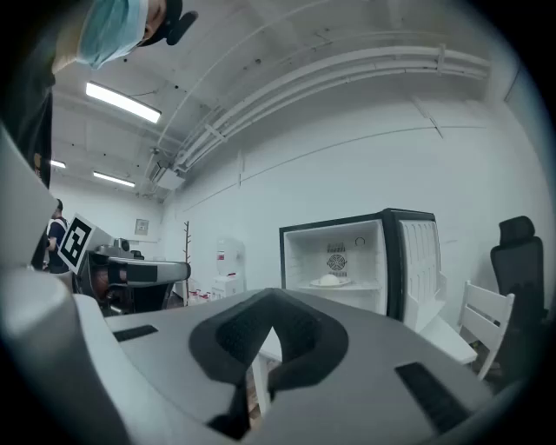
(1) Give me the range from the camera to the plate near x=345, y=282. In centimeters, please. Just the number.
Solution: 46
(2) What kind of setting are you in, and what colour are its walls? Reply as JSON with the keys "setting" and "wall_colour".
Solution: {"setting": "indoor room", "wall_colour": "white"}
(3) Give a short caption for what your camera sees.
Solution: Gripper facing an open fridge
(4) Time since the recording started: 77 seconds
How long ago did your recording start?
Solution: 77 seconds
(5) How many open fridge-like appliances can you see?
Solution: One
